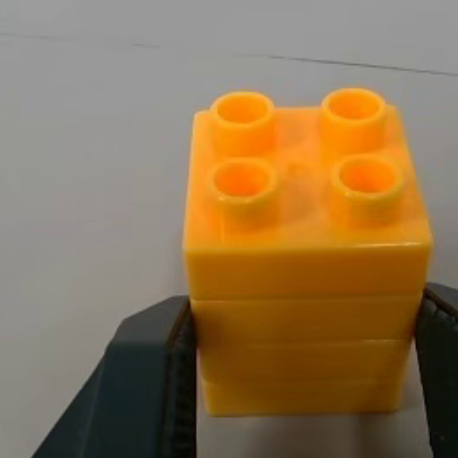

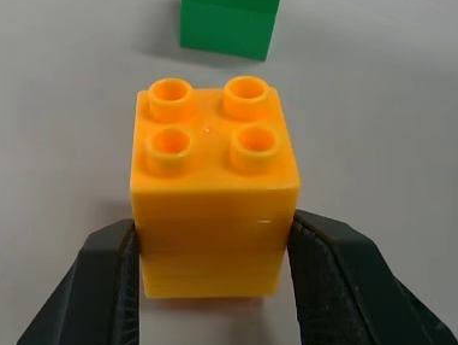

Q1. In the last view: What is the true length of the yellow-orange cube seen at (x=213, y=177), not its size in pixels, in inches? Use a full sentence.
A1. In real life, the yellow-orange cube seen at (x=213, y=177) is about 1.8 in long.

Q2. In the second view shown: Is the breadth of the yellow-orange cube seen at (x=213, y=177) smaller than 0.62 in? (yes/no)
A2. no

